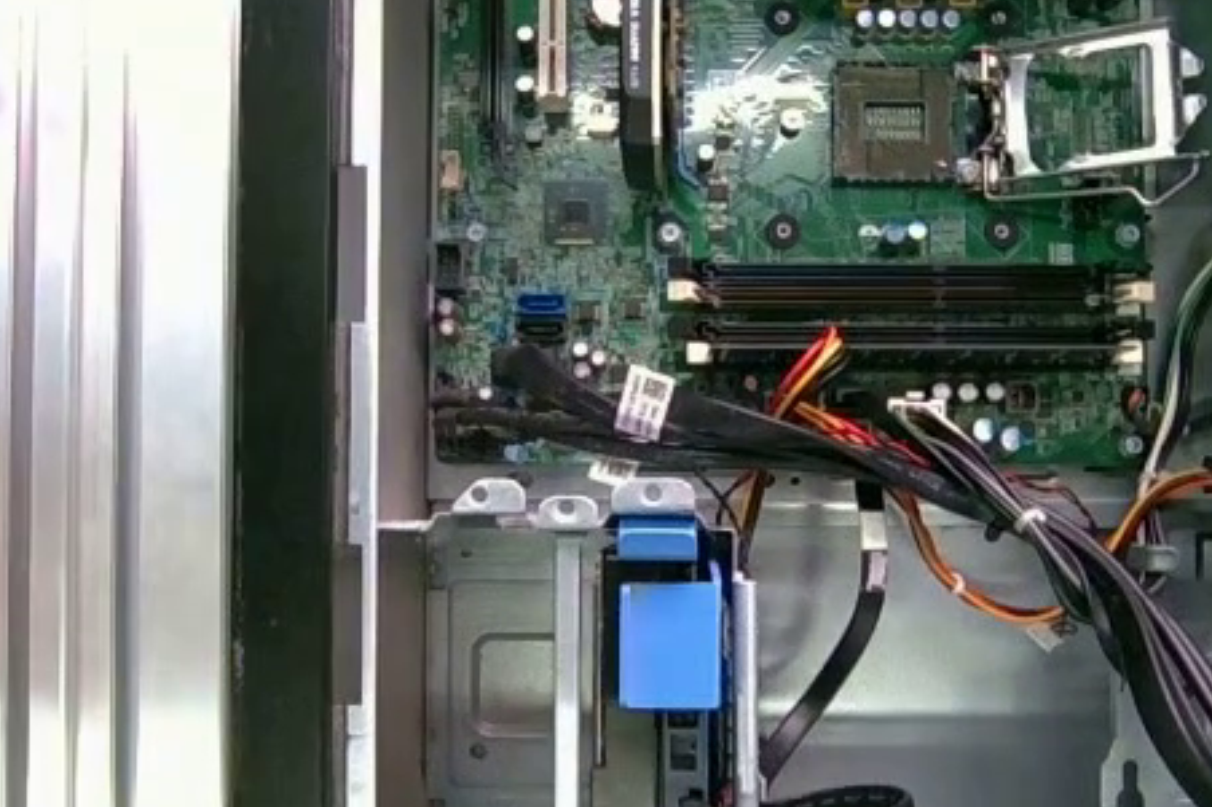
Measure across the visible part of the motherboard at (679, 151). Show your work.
Physical span ≈ 23.1 cm
Opposite edges: (435, 151), (1116, 151)
Span in pixels = 1116 - 435 = 681 px
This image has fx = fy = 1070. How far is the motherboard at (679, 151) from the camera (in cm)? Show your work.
Distance = focal length · physical span / span in pixels = 1070 · 23.1 / 681 = 36.3 cm
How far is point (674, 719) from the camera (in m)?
0.224
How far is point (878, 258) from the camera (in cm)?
36.4
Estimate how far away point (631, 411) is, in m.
0.292
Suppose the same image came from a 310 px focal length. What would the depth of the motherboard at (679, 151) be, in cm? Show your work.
Distance = focal length · physical span / span in pixels = 310 · 23.1 / 681 = 10.5 cm
